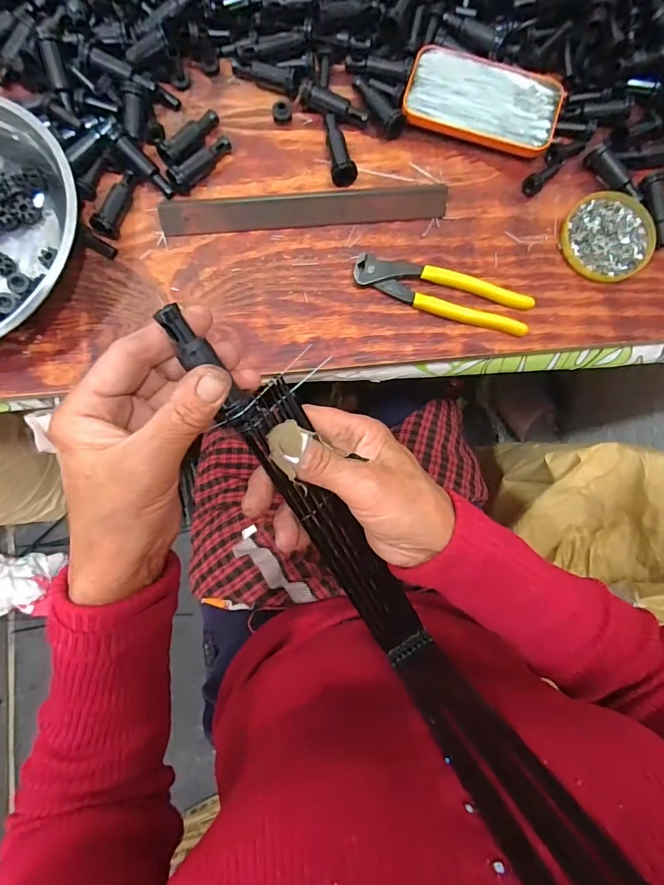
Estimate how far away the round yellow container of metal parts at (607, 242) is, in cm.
41.9
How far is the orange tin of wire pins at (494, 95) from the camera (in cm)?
42.6
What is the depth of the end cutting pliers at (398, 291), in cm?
40.8
